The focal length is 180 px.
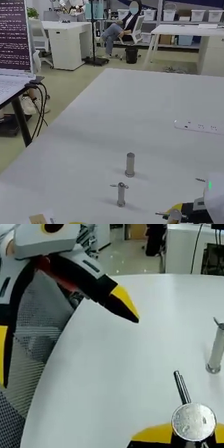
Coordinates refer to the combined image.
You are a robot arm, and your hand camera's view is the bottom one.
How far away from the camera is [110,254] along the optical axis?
404.4cm

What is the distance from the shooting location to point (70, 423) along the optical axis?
174 millimetres

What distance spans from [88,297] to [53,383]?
4.53 inches

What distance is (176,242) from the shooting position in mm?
1650

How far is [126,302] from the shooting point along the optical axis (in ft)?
0.670

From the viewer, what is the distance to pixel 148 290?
0.376m

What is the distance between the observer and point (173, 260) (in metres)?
1.813

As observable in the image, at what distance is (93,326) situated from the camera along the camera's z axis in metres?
0.304

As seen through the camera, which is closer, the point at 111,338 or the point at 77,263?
the point at 77,263

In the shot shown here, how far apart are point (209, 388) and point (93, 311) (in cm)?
24.8

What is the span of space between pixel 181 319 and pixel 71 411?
0.703 feet

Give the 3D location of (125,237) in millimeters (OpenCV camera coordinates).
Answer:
(162, -2992, 5027)

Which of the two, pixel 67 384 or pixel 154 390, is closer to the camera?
pixel 154 390

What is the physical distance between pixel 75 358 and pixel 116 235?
591.5cm

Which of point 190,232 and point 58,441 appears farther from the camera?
point 190,232

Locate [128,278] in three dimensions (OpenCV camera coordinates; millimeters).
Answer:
(36, -146, 450)

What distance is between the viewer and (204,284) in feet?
1.221

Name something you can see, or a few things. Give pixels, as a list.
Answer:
- thin cotter pin [181,386]
